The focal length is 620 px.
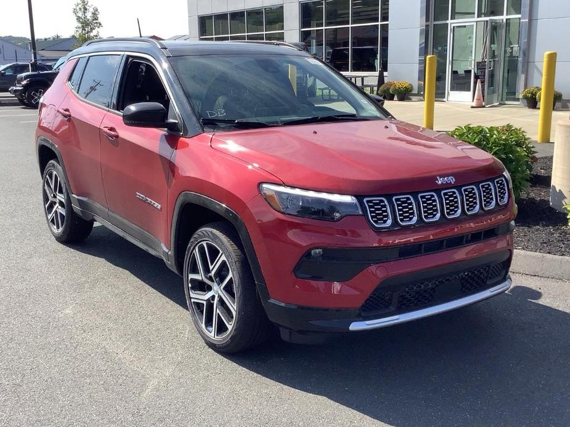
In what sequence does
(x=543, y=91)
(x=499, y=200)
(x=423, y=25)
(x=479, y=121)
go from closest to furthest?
(x=499, y=200), (x=543, y=91), (x=479, y=121), (x=423, y=25)

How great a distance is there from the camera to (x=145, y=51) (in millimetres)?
4641

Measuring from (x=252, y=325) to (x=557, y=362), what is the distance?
185 centimetres

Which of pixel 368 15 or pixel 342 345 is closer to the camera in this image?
pixel 342 345

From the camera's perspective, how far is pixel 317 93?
4715 millimetres

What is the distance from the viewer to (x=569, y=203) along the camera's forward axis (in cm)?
615

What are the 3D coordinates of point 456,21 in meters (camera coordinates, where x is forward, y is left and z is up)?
(20.05, -5.54, 6.20)

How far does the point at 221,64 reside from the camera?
14.9ft

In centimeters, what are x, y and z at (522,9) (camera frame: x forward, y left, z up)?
(1789, -684, 587)

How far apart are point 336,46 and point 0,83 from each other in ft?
52.2

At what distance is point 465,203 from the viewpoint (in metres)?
3.46

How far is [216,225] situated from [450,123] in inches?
482

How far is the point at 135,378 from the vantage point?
3588mm

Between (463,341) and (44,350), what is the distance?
269cm

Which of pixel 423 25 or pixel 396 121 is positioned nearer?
pixel 396 121

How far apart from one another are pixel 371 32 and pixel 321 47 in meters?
3.21

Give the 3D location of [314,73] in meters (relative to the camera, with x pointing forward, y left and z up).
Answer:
(5.07, -0.24, 1.14)

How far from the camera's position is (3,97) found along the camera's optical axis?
32.7 metres

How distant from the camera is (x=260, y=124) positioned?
410cm

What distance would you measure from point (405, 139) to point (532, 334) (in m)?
1.54

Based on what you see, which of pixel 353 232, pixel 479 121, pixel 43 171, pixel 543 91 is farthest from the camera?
pixel 479 121

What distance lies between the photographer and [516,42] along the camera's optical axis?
18.6m

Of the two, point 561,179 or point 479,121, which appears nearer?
point 561,179
